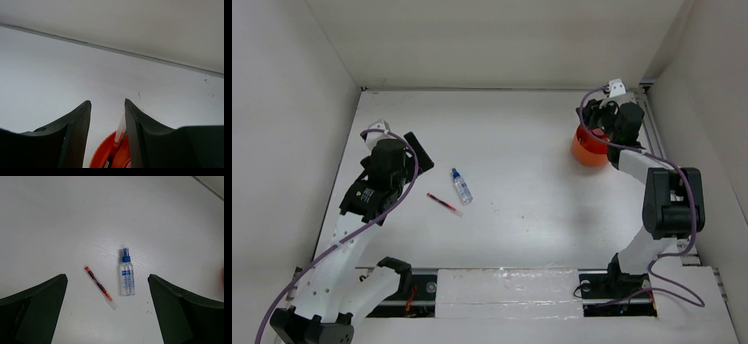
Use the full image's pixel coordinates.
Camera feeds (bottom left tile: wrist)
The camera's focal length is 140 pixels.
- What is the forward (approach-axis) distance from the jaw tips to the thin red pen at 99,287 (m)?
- 0.094 m.
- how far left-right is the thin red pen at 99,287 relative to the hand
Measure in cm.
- Left 2.9 cm.
